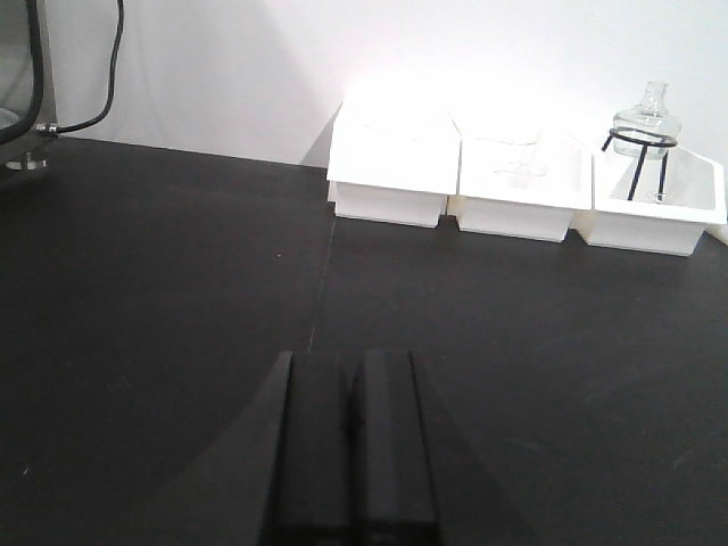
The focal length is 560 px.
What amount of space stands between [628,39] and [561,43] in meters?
0.092

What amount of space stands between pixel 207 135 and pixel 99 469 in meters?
0.647

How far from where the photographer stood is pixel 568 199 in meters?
0.661

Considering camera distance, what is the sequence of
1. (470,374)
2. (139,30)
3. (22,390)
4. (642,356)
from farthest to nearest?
1. (139,30)
2. (642,356)
3. (470,374)
4. (22,390)

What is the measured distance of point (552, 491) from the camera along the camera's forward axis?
0.332m

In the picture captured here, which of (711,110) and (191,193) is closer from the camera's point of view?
(191,193)

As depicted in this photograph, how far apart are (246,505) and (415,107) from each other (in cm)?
82.3

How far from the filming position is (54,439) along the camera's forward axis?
32.8 cm

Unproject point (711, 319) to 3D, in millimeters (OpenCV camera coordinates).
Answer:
(355, 69, 556)

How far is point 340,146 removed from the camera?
677 mm

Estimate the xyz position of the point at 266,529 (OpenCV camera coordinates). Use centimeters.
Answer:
(-1.0, 3.3, 6.7)

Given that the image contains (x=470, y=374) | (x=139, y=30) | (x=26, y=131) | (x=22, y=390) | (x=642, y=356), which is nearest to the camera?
(x=22, y=390)

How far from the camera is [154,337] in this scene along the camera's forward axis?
1.412 feet

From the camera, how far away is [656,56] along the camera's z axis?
0.806 meters

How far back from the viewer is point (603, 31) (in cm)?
79.4

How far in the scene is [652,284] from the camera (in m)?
0.616

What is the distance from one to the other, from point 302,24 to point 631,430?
662mm

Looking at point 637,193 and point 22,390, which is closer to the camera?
point 22,390

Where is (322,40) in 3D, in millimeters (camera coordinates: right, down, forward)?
(-39, -300, 813)

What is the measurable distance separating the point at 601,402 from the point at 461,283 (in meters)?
0.185

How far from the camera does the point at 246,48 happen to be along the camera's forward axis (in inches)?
32.36

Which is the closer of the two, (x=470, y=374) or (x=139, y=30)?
(x=470, y=374)

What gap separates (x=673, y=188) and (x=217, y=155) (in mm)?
656
